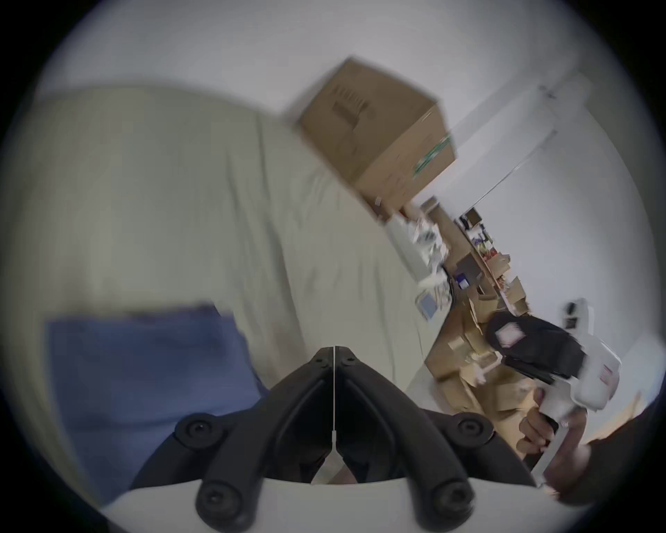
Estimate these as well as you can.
(1) how far away is the spot at pixel (263, 181) from the camera in this shot
Solution: 37.0 cm
(2) What depth would a depth sensor at the camera report for the spot at pixel (247, 279)?
Solution: 23.2 cm
(3) Please estimate how far the spot at pixel (283, 275) lies from the spot at pixel (263, 181).
Solution: 22.4 cm
(4) Is the spot at pixel (304, 306) at less than 15 cm from the camera?
Solution: no
(5) How far from the spot at pixel (430, 276) is the spot at pixel (337, 149)?
Solution: 63.9 cm
(6) Please tell me the depth of the spot at pixel (430, 276) as seen from the camera.
Solution: 63.1 cm
